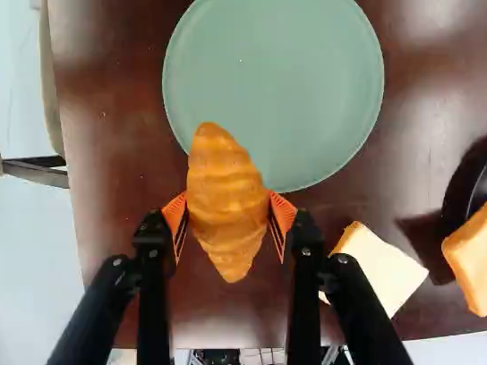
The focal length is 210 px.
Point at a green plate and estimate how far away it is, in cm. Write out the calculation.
Location: (274, 57)
Endpoints: (175, 29), (376, 118)
Apparent size = √((376 - 175)² + (118 - 29)²) = 220 px
True size ≈ 25.2 cm
Depth = focal length · true size / apparent size = 210 · 25.2 / 220 = 24.1 cm
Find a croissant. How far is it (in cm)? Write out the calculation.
Location: (226, 192)
Endpoints: (186, 202), (268, 202)
Apparent size = 268 - 186 = 82 px
True size ≈ 6.0 cm
Depth = focal length · true size / apparent size = 210 · 6.0 / 82 = 15.4 cm
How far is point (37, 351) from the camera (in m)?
1.211
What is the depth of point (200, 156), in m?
0.151
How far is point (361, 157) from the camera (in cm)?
26.5
